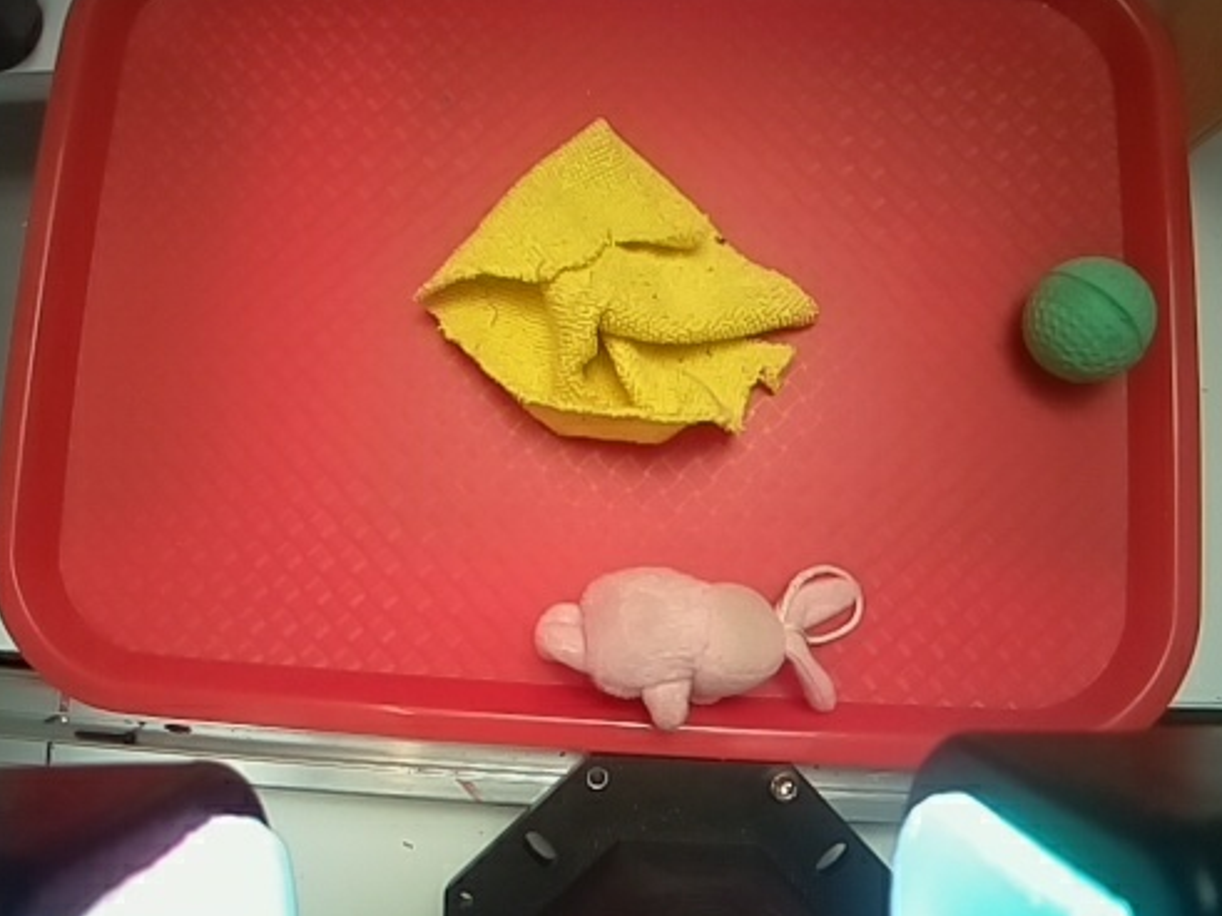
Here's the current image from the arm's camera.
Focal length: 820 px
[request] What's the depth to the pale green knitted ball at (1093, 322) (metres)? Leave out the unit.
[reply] 0.259
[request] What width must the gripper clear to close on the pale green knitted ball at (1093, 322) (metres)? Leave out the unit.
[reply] 0.042
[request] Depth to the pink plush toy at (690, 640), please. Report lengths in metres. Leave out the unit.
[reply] 0.250
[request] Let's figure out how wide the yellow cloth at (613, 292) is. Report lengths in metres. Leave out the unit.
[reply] 0.116
